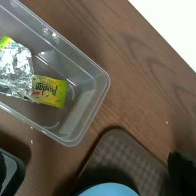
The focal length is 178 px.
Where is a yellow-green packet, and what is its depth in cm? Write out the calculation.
Position in the image: (47, 89)
Edges: (32, 88), (65, 94)
Size in the image = sqrt((65 - 32)^2 + (94 - 88)^2) = 34 px
Real size ≈ 6.3 cm
Distance from the camera = focal length * real size / size in the image = 178 * 6.3 / 34 = 33.0 cm
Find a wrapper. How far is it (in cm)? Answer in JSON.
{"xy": [14, 73], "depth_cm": 29.8}
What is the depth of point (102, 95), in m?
0.280
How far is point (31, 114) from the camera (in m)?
0.322
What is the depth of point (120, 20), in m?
0.451
